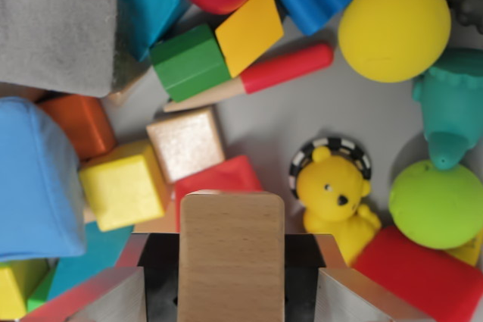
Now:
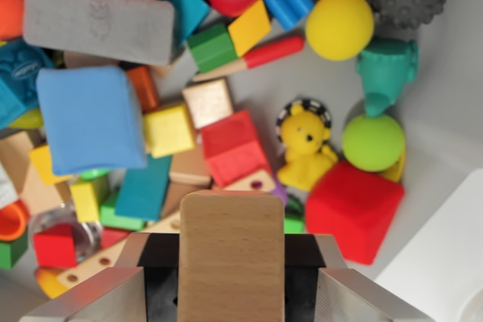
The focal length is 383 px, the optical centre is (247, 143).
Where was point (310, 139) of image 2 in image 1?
[343, 201]
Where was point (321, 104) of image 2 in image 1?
[357, 145]
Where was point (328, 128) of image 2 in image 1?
[367, 179]
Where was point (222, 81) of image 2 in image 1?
[207, 112]
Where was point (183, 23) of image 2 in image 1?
[143, 25]
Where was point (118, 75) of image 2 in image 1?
[24, 113]
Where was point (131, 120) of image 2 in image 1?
[54, 185]
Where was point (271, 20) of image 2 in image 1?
[283, 18]
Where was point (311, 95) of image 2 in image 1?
[342, 130]
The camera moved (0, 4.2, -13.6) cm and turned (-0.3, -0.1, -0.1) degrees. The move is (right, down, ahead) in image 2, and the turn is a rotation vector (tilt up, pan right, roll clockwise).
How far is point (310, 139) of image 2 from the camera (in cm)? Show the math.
Same point in image 1: (343, 201)
Lens distortion: small
Without the rotation = (343, 201) rotated by (0.3, 0.1, 0.1) degrees = (344, 199)
Shift in y = 199 - 139 = 60 px
Pixels from centre = 199 - 143 = 56 px
Depth = (focal length · move down - pixels from centre · move ahead) / shift = (383 · 4.2 - 56 · (-13.6)) / 60 = (1608.6 - (-761.6)) / 60 = 2370.2 / 60 = 39.5 cm
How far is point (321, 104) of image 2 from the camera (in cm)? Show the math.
Same point in image 1: (357, 145)
Lens distortion: small
Without the rotation = (357, 145) rotated by (0.3, 0.1, 0.1) degrees = (358, 143)
Shift in y = 143 - 104 = 39 px
Pixels from centre = 143 - 143 = 0 px
Depth = (focal length · move down - pixels from centre · move ahead) / shift = (383 · 4.2 - 0 · (-13.6)) / 39 = (1608.6 - 0) / 39 = 1608.6 / 39 = 41.2 cm
